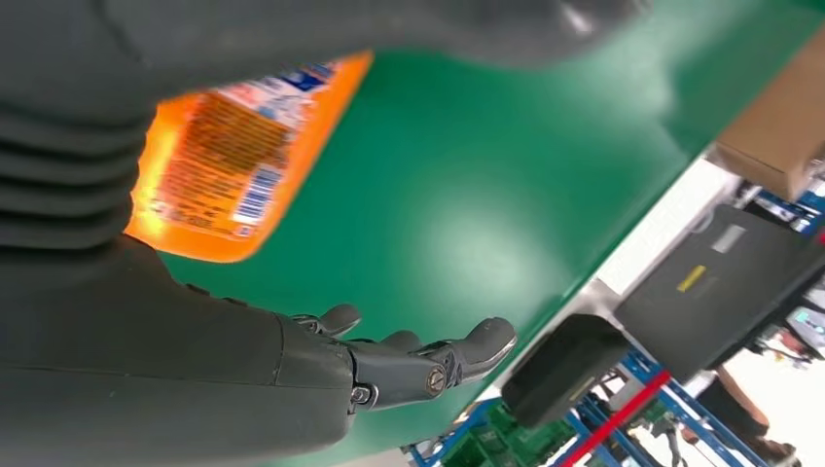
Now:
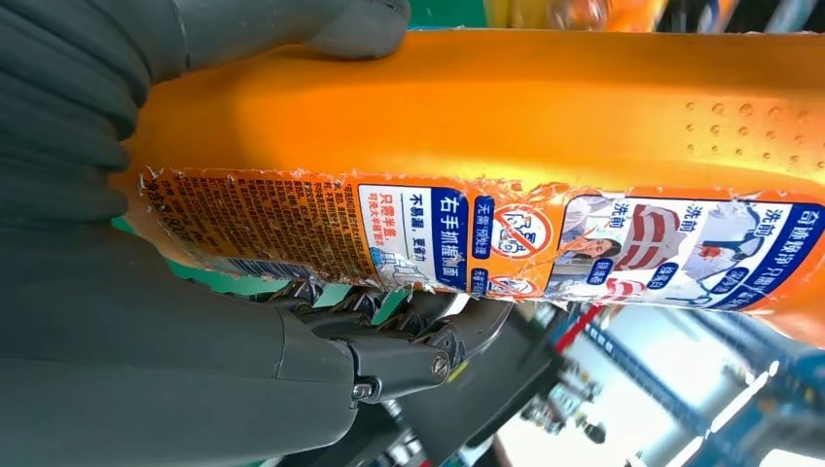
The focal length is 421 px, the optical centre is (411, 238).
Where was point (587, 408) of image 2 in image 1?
out of view
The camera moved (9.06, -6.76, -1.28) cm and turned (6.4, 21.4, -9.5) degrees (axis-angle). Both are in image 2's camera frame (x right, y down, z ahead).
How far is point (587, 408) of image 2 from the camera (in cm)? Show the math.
Match in image 1: out of view, so can't triangulate
Depth by eye ≈ 358.1 cm
